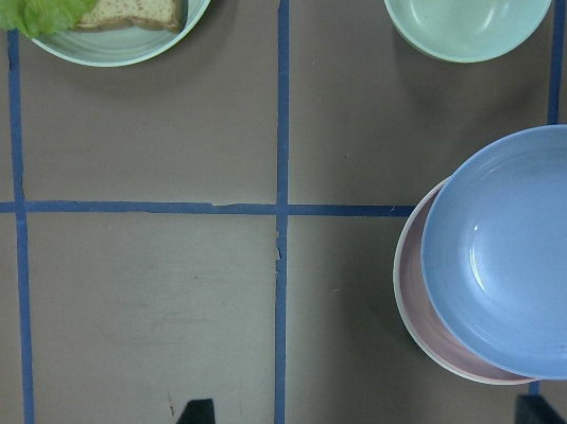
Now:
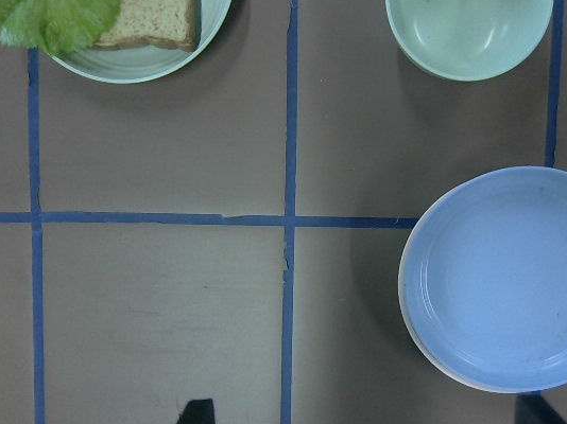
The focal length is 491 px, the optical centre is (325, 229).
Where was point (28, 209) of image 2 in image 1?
[11, 198]
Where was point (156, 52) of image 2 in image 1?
[141, 34]
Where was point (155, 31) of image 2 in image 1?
[139, 11]
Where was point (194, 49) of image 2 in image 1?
[181, 30]
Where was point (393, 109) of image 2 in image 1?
[389, 93]
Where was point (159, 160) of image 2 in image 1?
[146, 147]
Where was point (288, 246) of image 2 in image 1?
[280, 235]
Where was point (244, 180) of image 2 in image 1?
[235, 168]
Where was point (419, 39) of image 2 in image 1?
[416, 20]
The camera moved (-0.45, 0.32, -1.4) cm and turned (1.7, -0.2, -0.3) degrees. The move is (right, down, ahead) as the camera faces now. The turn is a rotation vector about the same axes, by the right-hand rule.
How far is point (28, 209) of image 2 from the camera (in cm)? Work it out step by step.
Same point in image 1: (11, 198)
Lens distortion: small
Without the rotation = (11, 198) rotated by (-1.7, 0.2, 0.3) degrees = (14, 211)
Shift in x = 14 - 28 = -14 px
Pixels from centre = 14 - 325 = -311 px
Depth = (focal length * move right - pixels from centre * move ahead) / shift = (491 * (-0.45) - (-311) * (-1.4)) / (-14) = (-220.95 - 435.4) / (-14) = -656.35 / (-14) = 46.9 cm
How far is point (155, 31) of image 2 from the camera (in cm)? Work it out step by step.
Same point in image 1: (139, 11)
Lens distortion: small
Without the rotation = (139, 11) rotated by (-1.7, 0.2, 0.3) degrees = (144, 28)
Shift in x = 144 - 155 = -11 px
Pixels from centre = 144 - 325 = -181 px
Depth = (focal length * move right - pixels from centre * move ahead) / shift = (491 * (-0.45) - (-181) * (-1.4)) / (-11) = (-220.95 - 253.4) / (-11) = -474.35 / (-11) = 43.1 cm
